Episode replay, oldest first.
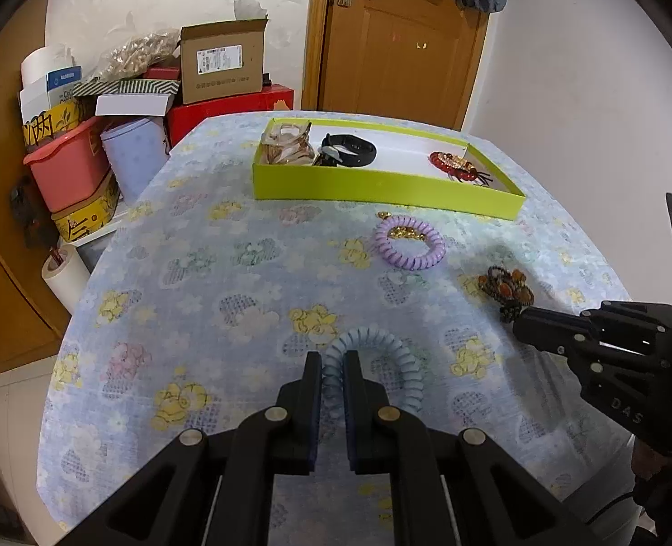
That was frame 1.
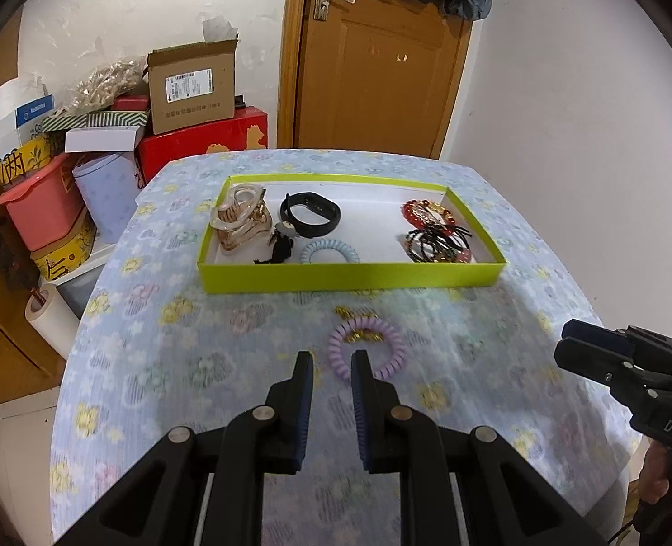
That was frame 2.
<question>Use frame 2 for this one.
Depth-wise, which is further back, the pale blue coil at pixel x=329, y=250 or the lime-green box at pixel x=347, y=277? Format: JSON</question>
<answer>{"result": "pale blue coil"}</answer>
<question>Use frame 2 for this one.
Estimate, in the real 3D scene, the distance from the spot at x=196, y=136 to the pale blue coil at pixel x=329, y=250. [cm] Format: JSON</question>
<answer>{"result_cm": 65.5}</answer>
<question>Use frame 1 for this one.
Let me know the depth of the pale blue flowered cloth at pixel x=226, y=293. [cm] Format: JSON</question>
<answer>{"result_cm": 15.8}</answer>
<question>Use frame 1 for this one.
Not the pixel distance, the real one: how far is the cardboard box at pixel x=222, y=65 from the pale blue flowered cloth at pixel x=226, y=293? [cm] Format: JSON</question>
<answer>{"result_cm": 78.1}</answer>
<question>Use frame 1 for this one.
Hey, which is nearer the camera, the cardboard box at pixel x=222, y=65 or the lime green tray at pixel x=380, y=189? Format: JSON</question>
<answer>{"result": "lime green tray"}</answer>
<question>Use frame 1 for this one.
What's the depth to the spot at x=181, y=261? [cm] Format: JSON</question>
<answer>{"result_cm": 17.1}</answer>
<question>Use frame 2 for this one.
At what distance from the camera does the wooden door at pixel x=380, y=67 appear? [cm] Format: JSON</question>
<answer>{"result_cm": 87.6}</answer>
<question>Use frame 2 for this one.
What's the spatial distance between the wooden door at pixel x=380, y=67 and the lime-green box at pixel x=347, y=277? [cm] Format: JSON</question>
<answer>{"result_cm": 106.8}</answer>
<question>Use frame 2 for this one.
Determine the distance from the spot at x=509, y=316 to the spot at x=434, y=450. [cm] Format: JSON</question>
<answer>{"result_cm": 22.5}</answer>
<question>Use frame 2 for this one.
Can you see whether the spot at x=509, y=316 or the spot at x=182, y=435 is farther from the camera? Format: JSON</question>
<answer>{"result": "spot at x=509, y=316"}</answer>
